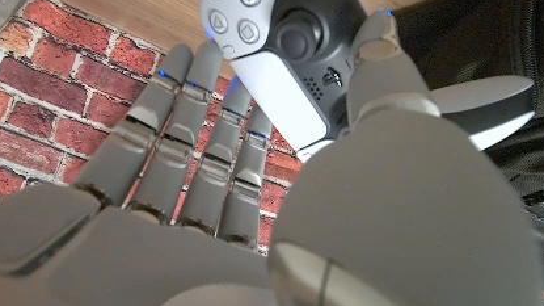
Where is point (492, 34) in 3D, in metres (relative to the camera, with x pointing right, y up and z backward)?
(0.154, 0.078, -0.234)

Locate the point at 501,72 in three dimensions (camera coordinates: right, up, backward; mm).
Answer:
(155, 50, -225)

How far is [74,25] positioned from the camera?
1.922 ft

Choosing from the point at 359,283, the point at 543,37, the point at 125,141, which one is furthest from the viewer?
the point at 543,37

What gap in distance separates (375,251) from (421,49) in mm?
349

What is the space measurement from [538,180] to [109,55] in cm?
70.8

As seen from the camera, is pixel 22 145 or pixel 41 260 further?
pixel 22 145

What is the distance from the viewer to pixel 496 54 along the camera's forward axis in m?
0.23

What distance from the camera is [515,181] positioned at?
0.859 feet

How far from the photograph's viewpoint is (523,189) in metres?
0.26

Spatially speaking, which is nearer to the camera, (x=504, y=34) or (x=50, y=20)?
(x=504, y=34)

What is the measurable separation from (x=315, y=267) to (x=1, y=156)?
760 millimetres

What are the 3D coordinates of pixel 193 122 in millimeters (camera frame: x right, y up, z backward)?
(-33, 12, -117)

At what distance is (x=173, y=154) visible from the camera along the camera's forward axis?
4.23 inches

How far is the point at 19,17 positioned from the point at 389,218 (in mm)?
788

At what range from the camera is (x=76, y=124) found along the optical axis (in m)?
0.59

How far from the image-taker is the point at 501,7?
0.23 m

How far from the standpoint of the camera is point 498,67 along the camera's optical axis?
226 millimetres

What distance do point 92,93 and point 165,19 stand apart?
10.04 inches

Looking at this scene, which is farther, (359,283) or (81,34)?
(81,34)

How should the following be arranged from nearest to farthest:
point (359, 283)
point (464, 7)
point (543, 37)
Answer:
point (359, 283) → point (543, 37) → point (464, 7)

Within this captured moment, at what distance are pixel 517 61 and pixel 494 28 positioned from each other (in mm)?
32

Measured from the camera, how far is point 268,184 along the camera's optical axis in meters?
0.65
